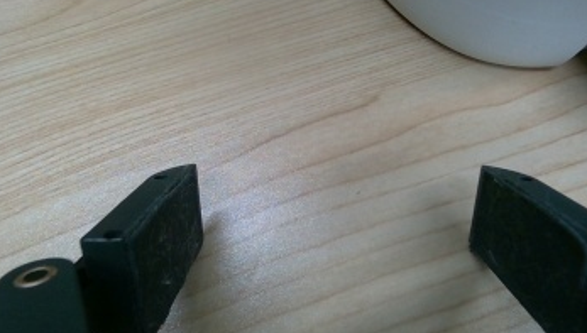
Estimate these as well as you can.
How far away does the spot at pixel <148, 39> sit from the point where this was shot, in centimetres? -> 14.4 cm.
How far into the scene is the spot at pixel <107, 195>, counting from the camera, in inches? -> 4.5 in.
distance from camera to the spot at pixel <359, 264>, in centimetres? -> 10.3 cm.
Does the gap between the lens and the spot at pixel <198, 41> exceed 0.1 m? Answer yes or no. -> Yes.
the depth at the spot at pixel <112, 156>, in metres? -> 0.120 m.
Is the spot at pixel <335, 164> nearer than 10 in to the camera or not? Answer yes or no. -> Yes.
